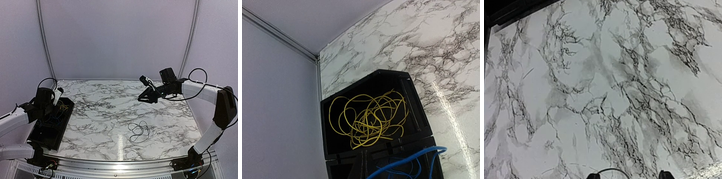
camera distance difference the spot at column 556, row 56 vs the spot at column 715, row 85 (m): 0.120
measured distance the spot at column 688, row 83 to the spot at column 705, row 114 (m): 0.049
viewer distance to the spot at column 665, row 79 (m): 0.303
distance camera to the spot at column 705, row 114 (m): 0.263
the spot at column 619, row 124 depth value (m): 0.297
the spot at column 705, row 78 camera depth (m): 0.283
